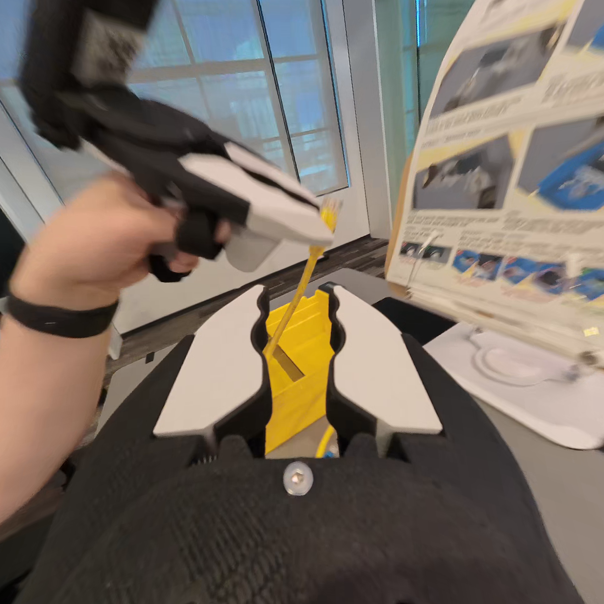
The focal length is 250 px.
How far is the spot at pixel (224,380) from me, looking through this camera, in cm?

7.5cm

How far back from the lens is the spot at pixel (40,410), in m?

0.201m

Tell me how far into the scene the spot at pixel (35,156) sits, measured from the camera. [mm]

2013mm

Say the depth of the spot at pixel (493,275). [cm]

29.0cm

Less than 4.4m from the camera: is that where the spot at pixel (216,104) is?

yes

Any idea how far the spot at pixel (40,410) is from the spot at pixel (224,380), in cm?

23.2cm

